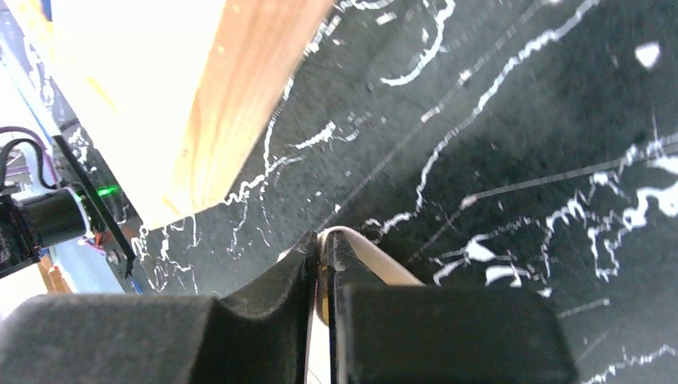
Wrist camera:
Of point (133, 174) and point (441, 92), nearest the camera position is point (441, 92).
Point (244, 34) has a depth from the camera of 11.4 cm.
Point (492, 238) has a depth from the camera of 12.2 cm.
Going straight from point (441, 92) to point (244, 34) covers 6.9 cm.
The estimated depth of point (444, 347) from the camera is 3.1 cm.
Measured in 3D, the distance from point (444, 347) to point (536, 229) is 9.7 cm.
Between point (536, 229) and point (389, 211), the more distant from the lens is point (389, 211).
